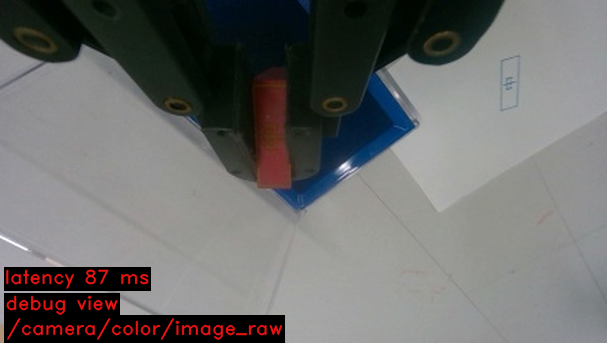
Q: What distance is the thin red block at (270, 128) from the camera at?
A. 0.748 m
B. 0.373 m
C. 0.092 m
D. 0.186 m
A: C
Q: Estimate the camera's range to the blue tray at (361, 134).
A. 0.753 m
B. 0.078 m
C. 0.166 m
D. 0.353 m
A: C
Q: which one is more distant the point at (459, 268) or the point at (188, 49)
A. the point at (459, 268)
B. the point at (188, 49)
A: A
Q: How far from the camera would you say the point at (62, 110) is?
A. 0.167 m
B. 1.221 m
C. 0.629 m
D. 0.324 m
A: A
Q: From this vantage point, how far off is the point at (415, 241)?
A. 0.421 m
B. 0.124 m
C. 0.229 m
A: C
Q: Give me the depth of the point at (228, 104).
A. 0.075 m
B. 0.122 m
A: A
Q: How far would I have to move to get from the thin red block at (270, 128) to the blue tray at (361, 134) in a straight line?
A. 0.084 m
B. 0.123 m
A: A
